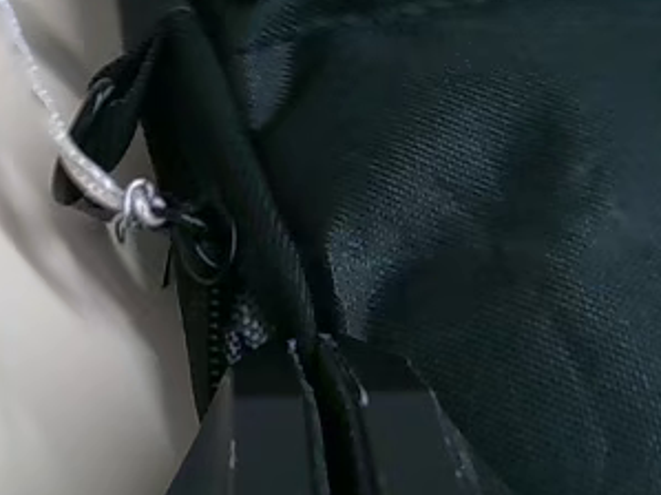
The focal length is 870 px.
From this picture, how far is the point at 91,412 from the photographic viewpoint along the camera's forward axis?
0.375 feet

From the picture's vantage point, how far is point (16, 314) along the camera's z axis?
0.117 meters

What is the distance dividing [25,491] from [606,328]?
7.5 cm

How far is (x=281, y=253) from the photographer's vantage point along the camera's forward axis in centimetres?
9.8

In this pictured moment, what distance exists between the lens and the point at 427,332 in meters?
0.105

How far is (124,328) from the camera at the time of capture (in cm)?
12.0

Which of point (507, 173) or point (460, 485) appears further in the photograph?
point (507, 173)

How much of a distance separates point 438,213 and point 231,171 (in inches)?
1.05

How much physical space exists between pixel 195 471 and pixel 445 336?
0.142 feet

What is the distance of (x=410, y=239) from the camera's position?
4.27 inches

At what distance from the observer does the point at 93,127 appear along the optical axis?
109 millimetres

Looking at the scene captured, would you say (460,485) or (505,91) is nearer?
(460,485)

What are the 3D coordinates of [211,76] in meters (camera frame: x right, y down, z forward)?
(-0.015, -0.021, 0.109)

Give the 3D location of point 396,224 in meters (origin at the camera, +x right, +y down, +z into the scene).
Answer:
(0.008, -0.003, 0.109)

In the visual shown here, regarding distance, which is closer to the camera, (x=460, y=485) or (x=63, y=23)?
(x=460, y=485)

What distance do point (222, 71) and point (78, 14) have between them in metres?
0.041

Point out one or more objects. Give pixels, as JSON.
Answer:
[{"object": "thin pale cord", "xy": [32, 76]}]

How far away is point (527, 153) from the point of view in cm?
11.7
